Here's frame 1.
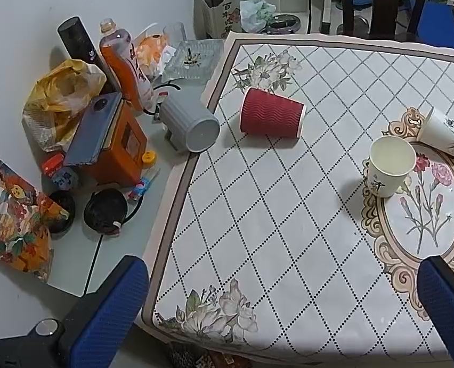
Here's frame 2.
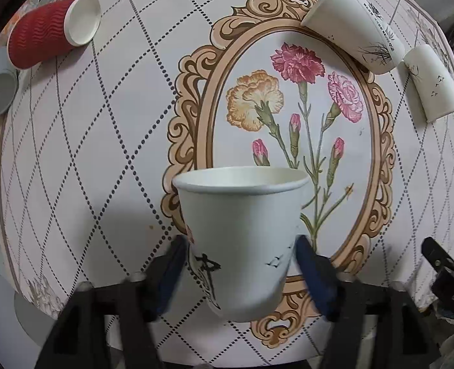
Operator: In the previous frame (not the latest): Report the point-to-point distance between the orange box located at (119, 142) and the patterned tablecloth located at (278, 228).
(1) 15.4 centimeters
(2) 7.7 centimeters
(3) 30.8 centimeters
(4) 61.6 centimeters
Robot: 3
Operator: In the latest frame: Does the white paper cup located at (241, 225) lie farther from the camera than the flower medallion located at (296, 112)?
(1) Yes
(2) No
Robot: 2
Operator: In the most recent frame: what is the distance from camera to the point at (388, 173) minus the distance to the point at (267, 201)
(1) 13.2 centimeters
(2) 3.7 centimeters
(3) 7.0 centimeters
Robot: 3
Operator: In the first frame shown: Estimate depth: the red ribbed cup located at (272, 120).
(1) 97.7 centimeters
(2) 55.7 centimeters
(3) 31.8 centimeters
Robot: 2
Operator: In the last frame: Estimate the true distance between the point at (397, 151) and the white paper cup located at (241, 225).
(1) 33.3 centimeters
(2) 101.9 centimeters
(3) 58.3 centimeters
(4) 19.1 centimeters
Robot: 4
